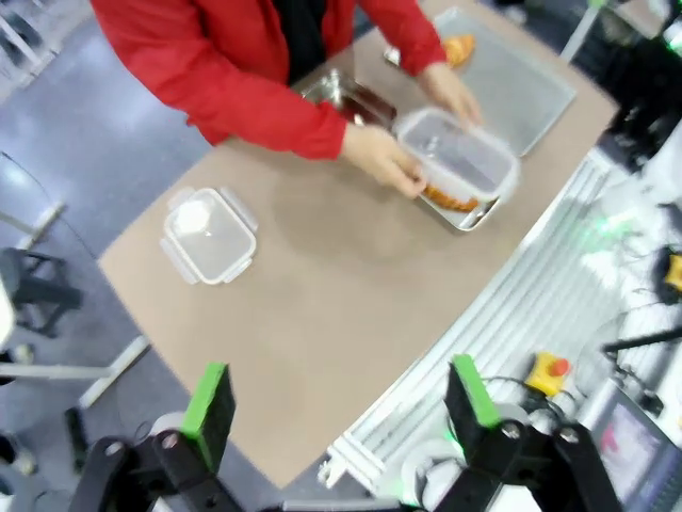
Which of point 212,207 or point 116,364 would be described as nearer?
point 212,207

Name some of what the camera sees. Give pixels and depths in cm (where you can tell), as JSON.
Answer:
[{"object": "clear airtight container", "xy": [458, 156]}, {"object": "lid", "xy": [209, 235], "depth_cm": 72.8}]

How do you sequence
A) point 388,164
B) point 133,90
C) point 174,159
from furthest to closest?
point 133,90, point 174,159, point 388,164

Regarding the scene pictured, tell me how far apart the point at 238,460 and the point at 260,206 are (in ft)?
3.811

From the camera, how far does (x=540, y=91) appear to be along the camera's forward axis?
803mm

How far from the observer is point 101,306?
5.285 ft

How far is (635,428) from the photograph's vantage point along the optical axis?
659 millimetres

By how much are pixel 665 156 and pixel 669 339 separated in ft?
1.357

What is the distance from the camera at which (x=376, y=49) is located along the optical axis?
0.845m

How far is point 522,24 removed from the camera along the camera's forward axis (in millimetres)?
2038

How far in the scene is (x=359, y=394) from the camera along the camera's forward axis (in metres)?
0.645

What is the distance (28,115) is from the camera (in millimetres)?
1966

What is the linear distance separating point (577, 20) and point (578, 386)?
8.965 ft

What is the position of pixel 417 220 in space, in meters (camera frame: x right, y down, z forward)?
(0.146, -0.079, 0.724)

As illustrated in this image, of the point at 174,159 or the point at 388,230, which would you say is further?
the point at 174,159

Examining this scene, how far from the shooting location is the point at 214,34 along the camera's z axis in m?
0.571

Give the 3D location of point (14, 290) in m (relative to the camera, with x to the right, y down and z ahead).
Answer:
(-1.345, 0.119, 1.181)

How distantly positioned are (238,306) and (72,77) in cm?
257.0
